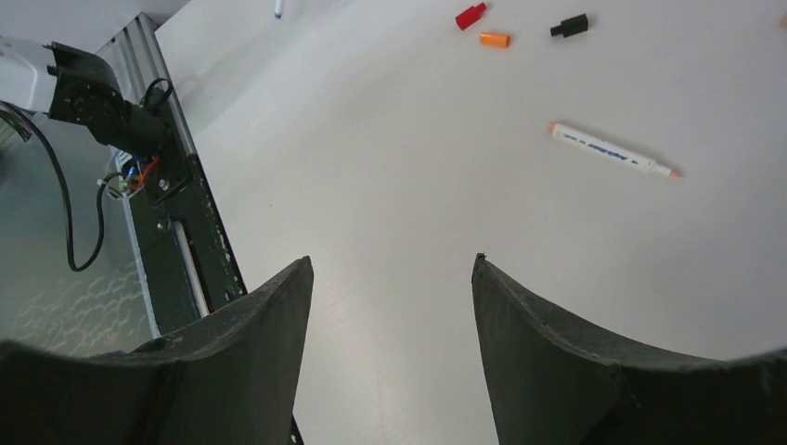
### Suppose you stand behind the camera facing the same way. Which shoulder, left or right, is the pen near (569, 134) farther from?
Left.

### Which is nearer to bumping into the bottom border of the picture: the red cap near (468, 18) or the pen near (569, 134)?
The pen.

